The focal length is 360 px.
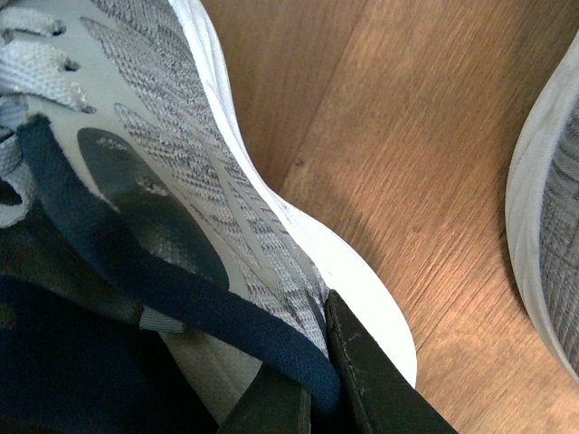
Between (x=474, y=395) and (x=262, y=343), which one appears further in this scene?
(x=474, y=395)

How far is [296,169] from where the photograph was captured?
195 millimetres

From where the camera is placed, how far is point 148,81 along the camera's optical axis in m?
0.092

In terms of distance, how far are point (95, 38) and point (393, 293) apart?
17.5 cm

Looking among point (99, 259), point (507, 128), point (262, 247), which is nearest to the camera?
point (99, 259)

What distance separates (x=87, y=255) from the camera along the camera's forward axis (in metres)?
0.065

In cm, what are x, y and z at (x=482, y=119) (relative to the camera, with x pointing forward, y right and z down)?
(17.0, 9.2, -4.8)

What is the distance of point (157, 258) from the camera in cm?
6.7

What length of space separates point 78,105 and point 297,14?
0.459 ft

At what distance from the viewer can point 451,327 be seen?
0.645 feet

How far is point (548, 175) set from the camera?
141 mm

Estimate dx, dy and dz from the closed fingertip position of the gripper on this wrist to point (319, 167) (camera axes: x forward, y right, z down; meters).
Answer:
(0.093, 0.008, -0.051)

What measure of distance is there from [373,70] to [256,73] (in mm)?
60

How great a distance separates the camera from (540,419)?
194 millimetres

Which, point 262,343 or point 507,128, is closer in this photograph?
point 262,343

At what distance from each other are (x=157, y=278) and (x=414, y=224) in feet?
0.502

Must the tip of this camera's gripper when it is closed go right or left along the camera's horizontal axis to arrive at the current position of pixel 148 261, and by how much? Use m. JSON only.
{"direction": "left", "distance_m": 0.034}

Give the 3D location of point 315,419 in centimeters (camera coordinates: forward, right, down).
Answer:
(6.6, 0.5, 3.7)

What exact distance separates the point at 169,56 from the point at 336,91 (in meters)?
0.100

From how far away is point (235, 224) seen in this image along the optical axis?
0.090m

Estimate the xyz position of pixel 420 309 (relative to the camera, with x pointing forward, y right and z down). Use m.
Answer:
(0.199, 0.072, 0.049)

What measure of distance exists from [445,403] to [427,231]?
0.343 ft

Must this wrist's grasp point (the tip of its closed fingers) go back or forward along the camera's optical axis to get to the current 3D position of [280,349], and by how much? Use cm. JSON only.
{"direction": "back", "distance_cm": 3.5}

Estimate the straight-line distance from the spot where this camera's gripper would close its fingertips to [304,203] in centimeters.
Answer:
10.3

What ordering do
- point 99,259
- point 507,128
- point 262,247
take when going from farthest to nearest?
point 507,128, point 262,247, point 99,259

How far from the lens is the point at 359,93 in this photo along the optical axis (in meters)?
0.183
